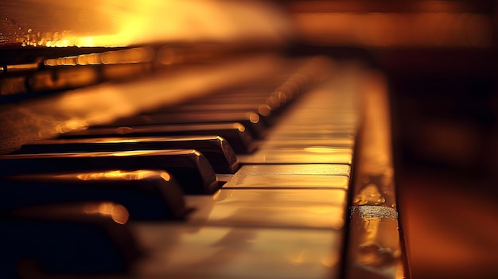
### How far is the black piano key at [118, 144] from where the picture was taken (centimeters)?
37.3

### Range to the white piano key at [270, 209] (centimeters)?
29.9

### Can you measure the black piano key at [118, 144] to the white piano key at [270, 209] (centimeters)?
10.0

